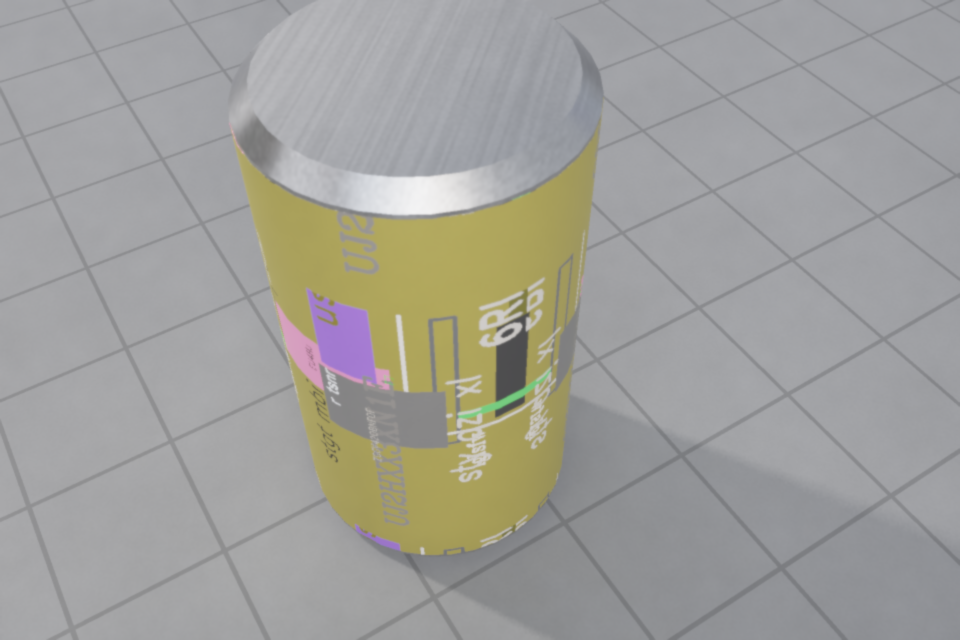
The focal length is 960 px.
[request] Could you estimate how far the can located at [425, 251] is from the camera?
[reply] In camera coordinates, the can located at [425, 251] has a depth of 15.5 cm.
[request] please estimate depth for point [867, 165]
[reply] The estimated depth of point [867, 165] from the camera is 33.6 cm.
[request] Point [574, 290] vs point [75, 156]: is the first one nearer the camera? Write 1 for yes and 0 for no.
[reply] 1
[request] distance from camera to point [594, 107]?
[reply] As far as I can tell, point [594, 107] is 16.4 cm from the camera.
